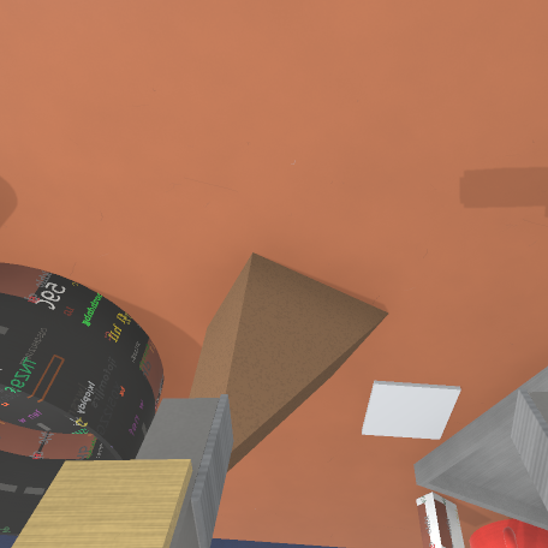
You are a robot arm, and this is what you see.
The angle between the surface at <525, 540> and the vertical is 0 degrees.
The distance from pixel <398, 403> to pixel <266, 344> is 17.3 cm.
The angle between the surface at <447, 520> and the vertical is 0 degrees.
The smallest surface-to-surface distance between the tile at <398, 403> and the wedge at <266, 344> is 3.0 cm.
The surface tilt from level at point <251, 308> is 90 degrees.
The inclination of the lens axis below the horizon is 51 degrees.
